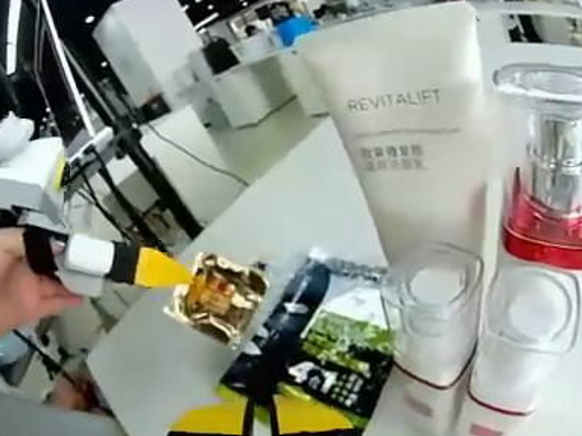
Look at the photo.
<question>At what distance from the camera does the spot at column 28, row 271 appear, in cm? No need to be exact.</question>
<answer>17 cm.</answer>
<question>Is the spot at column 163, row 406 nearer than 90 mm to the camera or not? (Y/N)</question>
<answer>N.</answer>
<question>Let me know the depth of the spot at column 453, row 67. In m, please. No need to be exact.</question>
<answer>0.08 m.</answer>
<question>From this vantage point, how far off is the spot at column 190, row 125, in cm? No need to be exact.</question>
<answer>204 cm.</answer>
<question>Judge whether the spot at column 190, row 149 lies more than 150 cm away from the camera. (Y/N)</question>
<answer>Y.</answer>
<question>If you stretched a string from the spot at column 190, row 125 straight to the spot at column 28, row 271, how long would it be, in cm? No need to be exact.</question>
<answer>205 cm.</answer>
